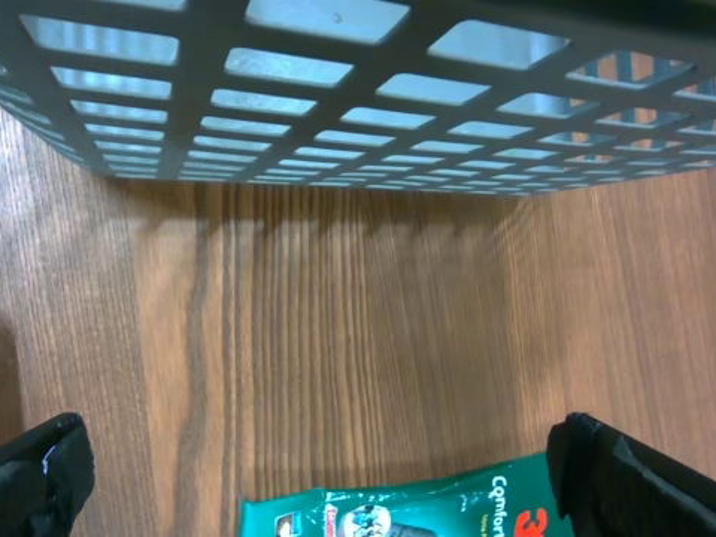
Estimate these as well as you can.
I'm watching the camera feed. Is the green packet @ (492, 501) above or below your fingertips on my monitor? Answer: below
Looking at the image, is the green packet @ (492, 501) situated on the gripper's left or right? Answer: right
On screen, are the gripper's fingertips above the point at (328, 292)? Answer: no
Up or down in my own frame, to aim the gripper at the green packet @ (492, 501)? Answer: down
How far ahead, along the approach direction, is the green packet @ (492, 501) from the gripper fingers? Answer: 16.6 centimetres
